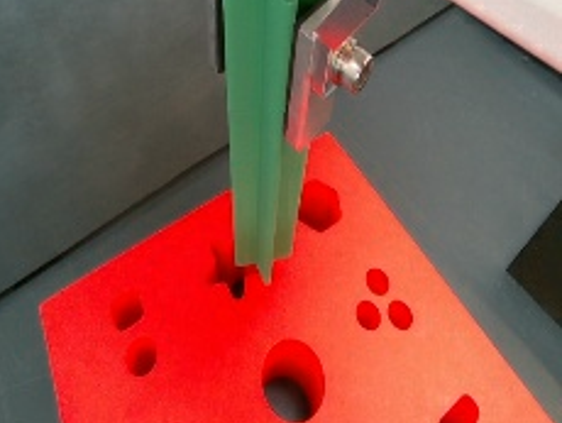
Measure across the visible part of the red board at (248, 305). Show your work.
Actual size ≈ 26.0 cm
Opposite edges: (45, 305), (460, 305)
Size in pixels = 460 − 45 = 415 px
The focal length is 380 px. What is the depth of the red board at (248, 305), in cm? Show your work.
Distance = focal length × actual size / size in pixels = 380 × 26.0 / 415 = 23.8 cm
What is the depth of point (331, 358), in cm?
22.2
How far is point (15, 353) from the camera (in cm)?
27.0
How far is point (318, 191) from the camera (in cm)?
29.3
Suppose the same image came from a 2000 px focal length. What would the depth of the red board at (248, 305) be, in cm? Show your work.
Distance = focal length × actual size / size in pixels = 2000 × 26.0 / 415 = 125.3 cm
